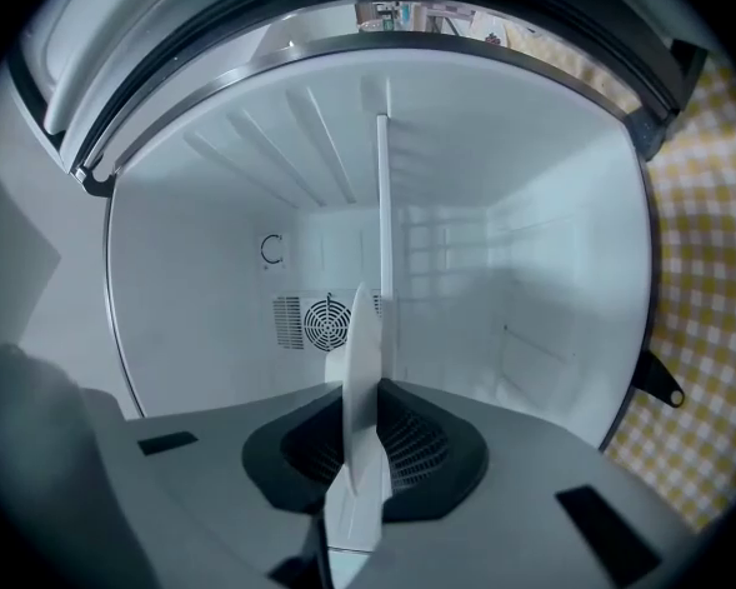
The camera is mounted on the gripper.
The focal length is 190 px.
- more distant of the back-wall fan at pixel (325, 322) / point (293, 143): the back-wall fan at pixel (325, 322)
- farther object (point (444, 268) | point (402, 195)): point (444, 268)
- point (310, 269) depth (from camera): 0.276 metres
- sensor-to-point (437, 203) distance: 0.234 metres
- depth gap point (226, 348) vs point (530, 208): 0.069 metres
